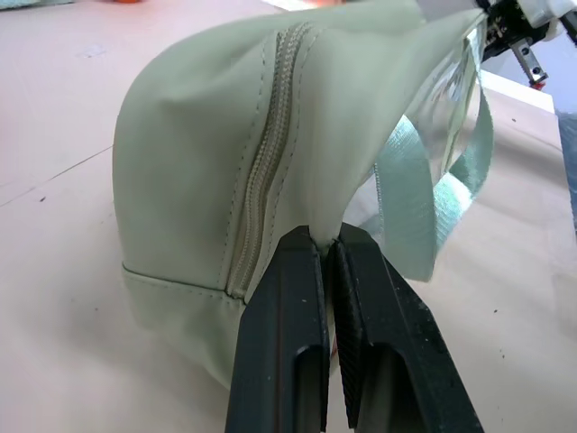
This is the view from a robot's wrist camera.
Question: For the log: distance between the zipper at pixel <265, 153> and point <118, 174>? A rough figure will do.
Answer: About 48 mm.

Question: How do point <118, 174> and point <274, 278> compare, which is closer to the camera?
Answer: Point <274, 278>.

Question: What's the z-distance of the zipper at pixel <265, 153> from the camera? A rough figure will do.
Answer: About 101 mm.

